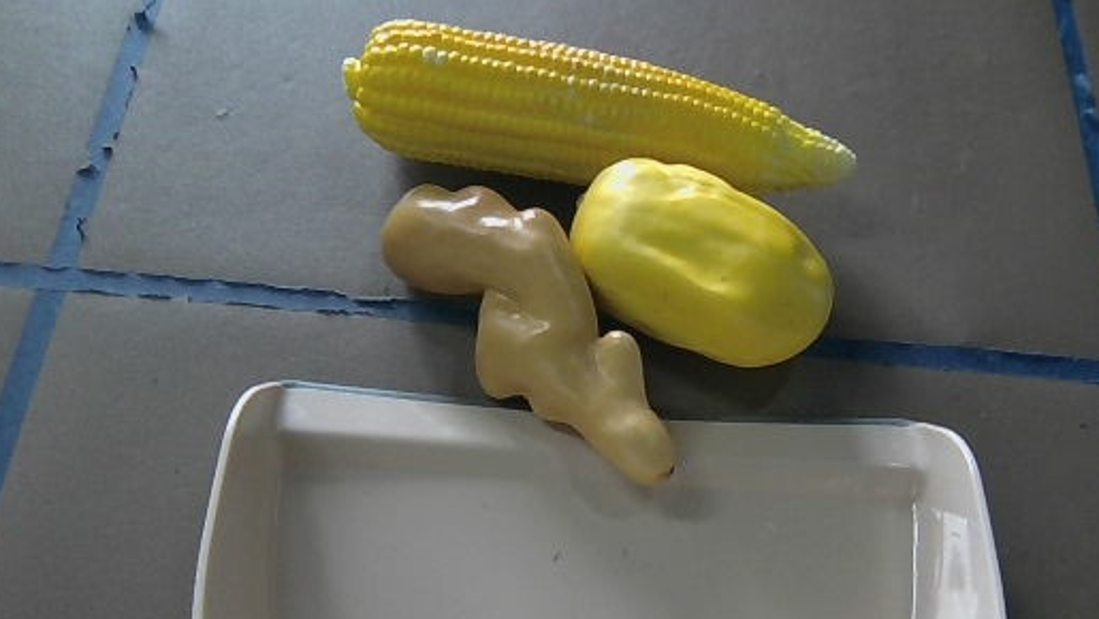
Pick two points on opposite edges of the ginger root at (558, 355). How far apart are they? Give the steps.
Real size ≈ 13.0 cm
Edge pixels: (428, 185), (657, 484)
Size in the image = √((657 - 428)² + (484 - 185)²) = 377 px
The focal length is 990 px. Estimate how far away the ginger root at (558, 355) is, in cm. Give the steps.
Depth = focal length · real size / size in the image = 990 · 13.0 / 377 = 34.1 cm
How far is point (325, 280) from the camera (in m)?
0.357
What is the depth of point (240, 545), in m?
0.309
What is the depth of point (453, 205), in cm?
33.4
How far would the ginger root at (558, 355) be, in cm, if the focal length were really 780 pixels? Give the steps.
Depth = focal length · real size / size in the image = 780 · 13.0 / 377 = 26.9 cm
